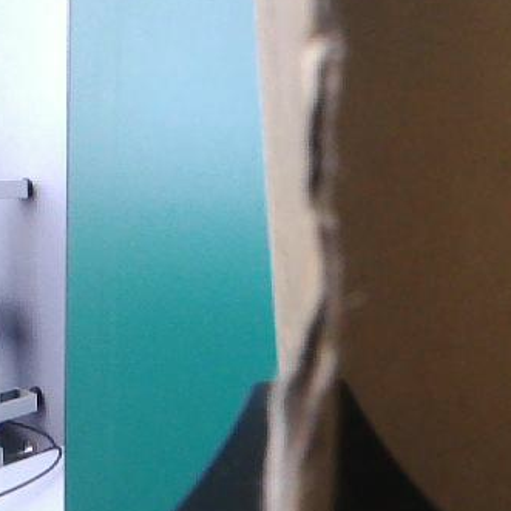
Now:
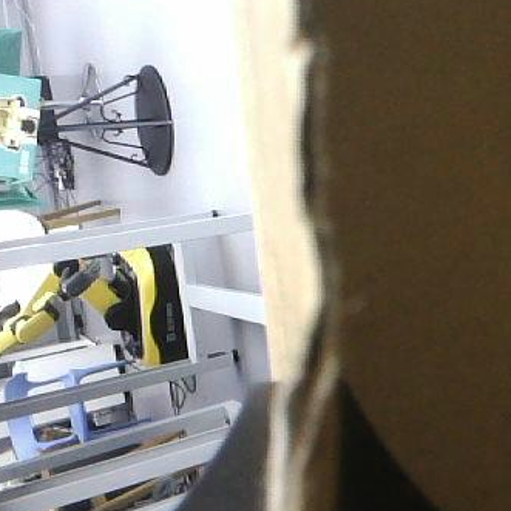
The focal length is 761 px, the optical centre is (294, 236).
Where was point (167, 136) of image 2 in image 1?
out of view
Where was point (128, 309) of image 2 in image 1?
out of view
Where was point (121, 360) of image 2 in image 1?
out of view
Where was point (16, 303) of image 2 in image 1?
out of view
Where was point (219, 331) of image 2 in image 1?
out of view
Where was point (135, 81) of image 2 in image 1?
out of view
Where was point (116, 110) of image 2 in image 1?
out of view
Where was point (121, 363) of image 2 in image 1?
out of view
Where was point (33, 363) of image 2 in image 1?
out of view
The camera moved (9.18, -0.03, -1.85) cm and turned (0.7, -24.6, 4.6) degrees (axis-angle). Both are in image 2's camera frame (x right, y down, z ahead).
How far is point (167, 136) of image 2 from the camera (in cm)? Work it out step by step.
Match in image 1: out of view, so can't triangulate
Depth by eye ≈ 311.1 cm
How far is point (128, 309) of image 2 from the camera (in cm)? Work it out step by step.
Match in image 1: out of view, so can't triangulate
Depth by eye ≈ 330.9 cm
